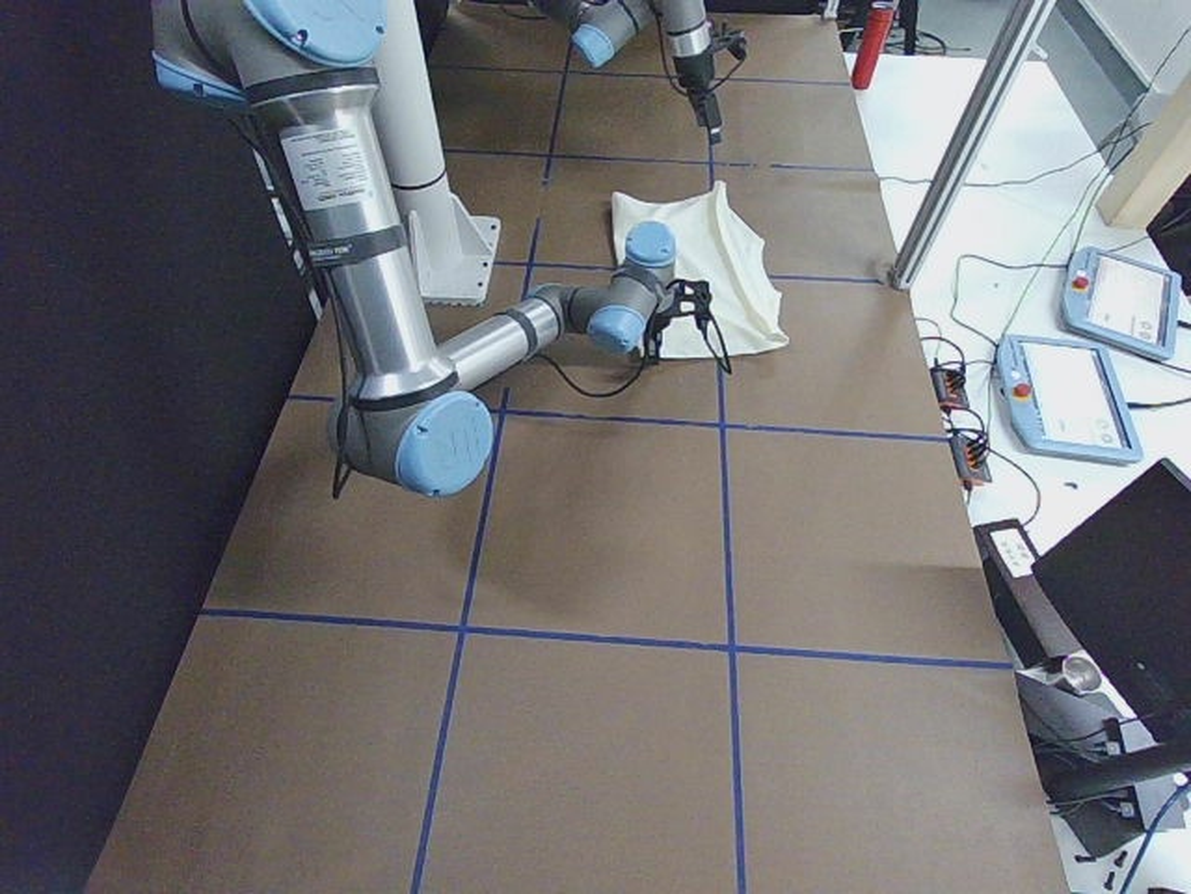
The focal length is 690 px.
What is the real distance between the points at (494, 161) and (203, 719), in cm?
133.8
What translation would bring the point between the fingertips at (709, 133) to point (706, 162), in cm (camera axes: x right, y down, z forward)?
3.9, -5.2, 28.5
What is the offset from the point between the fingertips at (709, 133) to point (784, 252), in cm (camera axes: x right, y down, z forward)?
17.8, 22.2, 8.8
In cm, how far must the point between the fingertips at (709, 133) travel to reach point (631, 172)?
30.5
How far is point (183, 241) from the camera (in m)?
0.99
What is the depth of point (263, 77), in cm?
57.0
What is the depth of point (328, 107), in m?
0.59
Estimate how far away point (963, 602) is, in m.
1.05
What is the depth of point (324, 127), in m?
0.60
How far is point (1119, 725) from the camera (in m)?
0.99
